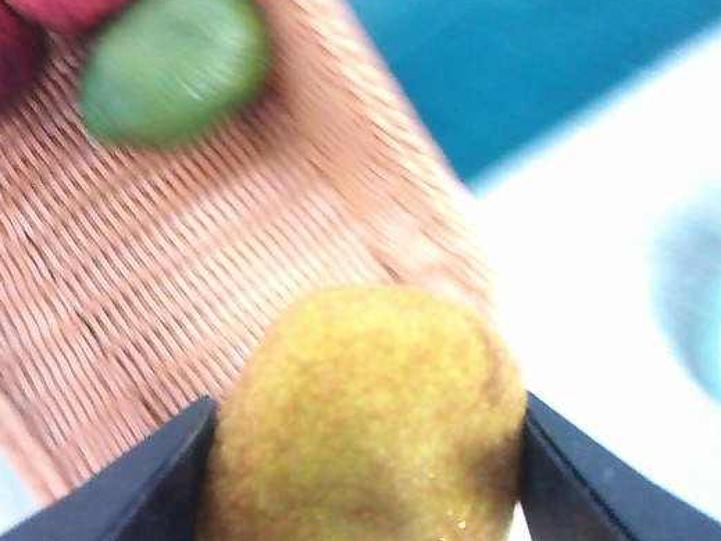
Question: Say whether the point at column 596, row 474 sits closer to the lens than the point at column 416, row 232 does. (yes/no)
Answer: yes

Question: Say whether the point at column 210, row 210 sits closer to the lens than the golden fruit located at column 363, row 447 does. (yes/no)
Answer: no

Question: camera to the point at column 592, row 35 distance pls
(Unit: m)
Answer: 0.310 meters

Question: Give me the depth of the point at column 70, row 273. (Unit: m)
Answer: 0.286 meters

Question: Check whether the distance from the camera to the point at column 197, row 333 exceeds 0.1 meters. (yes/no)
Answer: yes

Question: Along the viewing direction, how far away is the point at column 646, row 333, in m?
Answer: 0.315 meters

